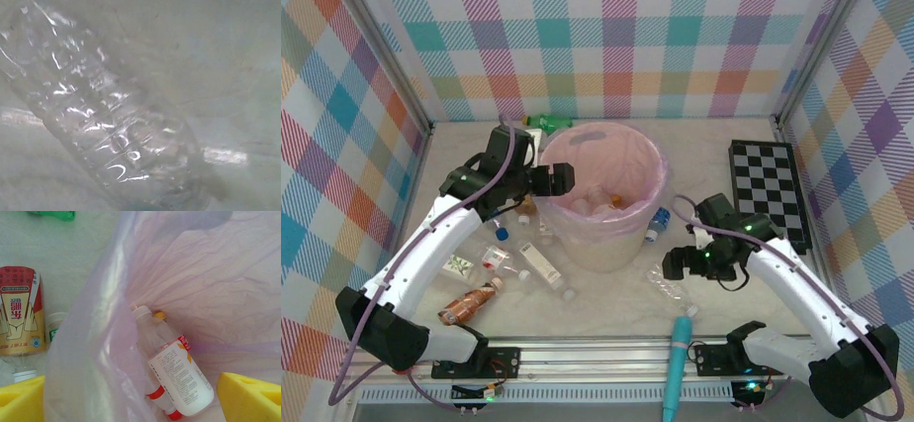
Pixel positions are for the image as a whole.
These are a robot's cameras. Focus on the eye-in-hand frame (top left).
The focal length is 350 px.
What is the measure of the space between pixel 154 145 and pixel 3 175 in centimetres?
11.3

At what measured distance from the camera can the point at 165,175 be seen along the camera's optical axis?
0.21 meters

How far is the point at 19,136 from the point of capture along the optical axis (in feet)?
0.75

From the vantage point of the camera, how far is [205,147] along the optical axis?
0.20 meters

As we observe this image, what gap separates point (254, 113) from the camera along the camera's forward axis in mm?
193

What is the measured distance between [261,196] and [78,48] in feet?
0.44

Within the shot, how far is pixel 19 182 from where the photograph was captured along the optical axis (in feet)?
0.78

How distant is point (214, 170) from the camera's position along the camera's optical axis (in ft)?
0.68

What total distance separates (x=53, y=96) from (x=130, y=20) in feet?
0.22

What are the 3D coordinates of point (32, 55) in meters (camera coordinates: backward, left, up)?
(-0.210, 0.066, 0.031)

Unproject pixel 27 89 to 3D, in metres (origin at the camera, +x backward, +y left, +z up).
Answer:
(-0.217, 0.072, 0.010)

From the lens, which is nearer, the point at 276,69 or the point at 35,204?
the point at 276,69

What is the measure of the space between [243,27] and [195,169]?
8.3 cm

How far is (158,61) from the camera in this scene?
0.20 metres

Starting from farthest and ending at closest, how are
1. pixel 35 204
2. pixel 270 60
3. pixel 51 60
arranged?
pixel 35 204 > pixel 51 60 > pixel 270 60

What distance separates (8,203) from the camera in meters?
0.24

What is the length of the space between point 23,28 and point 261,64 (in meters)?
0.14

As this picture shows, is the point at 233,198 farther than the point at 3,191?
No

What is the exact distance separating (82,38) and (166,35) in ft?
0.16

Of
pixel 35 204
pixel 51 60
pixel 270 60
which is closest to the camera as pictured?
pixel 270 60

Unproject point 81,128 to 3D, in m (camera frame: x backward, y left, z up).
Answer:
(-0.217, 0.037, -0.015)

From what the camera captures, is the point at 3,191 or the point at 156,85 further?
the point at 3,191

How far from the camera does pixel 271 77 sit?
18.7 centimetres
